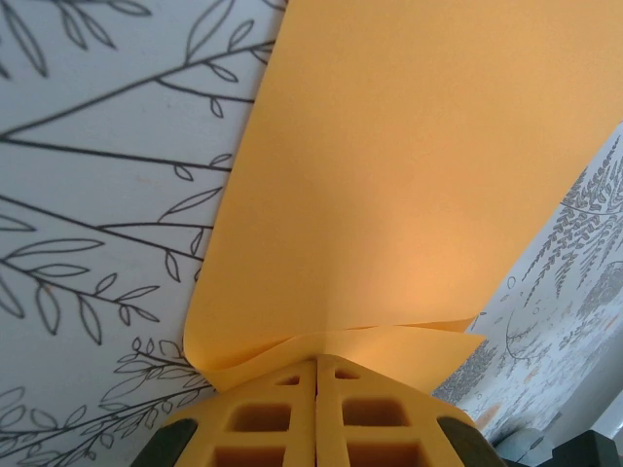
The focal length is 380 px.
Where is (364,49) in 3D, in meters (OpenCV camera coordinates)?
(0.009, -0.028, 0.057)

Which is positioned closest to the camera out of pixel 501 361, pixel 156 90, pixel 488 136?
pixel 156 90

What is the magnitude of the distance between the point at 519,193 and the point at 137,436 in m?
0.113

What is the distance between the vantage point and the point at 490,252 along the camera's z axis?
4.69 inches

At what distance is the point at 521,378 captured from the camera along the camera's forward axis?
0.256 meters

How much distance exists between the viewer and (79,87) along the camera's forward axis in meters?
0.039

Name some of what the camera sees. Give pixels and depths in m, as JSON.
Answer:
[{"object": "paper", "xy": [410, 195], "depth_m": 0.081}]

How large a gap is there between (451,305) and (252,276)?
8.0 cm

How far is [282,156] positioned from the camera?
0.058 m

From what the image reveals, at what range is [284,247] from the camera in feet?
0.223

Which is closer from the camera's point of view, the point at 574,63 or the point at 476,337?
the point at 574,63

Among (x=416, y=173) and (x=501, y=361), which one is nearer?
(x=416, y=173)

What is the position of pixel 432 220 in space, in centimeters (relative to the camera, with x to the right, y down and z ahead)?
(3.0, -0.3, 9.1)

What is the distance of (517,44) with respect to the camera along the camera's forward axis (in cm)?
7.7

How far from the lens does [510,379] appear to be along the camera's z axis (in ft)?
0.782

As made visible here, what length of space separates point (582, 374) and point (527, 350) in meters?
0.350

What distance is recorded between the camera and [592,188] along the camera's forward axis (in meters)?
0.146

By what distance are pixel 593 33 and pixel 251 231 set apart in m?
0.094
